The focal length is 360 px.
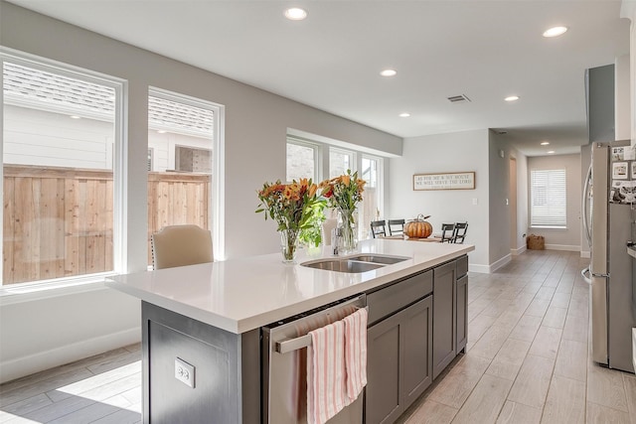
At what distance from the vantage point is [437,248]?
2652 millimetres

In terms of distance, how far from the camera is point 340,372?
1.34 metres

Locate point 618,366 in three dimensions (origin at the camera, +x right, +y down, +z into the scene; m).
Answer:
(2.15, 1.11, 2.59)

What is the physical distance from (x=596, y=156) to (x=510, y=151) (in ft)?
18.6

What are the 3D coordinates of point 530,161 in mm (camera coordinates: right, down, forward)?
(5923, -1415, 10125)

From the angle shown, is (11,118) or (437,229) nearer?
(11,118)

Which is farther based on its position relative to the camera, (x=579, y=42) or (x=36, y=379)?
(x=579, y=42)

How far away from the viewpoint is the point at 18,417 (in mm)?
2039

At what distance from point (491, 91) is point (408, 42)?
1855 millimetres

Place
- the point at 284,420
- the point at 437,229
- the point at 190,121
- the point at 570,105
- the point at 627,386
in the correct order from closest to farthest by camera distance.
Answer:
the point at 284,420
the point at 627,386
the point at 190,121
the point at 570,105
the point at 437,229

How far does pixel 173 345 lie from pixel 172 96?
282 centimetres

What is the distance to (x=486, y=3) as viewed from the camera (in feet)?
7.89

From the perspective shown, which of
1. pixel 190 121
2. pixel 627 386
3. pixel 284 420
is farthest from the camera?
pixel 190 121

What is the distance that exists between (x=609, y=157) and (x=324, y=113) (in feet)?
11.4

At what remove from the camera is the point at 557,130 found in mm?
6543

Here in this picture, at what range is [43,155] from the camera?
275 centimetres

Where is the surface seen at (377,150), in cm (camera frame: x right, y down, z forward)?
(108, -112, 661)

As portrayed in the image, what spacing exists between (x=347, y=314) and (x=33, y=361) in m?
2.52

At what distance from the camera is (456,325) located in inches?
103

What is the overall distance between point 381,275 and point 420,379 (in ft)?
2.85

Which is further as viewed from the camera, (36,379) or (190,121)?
(190,121)

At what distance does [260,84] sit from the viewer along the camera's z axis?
4066mm

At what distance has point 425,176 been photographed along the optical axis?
7.07 metres
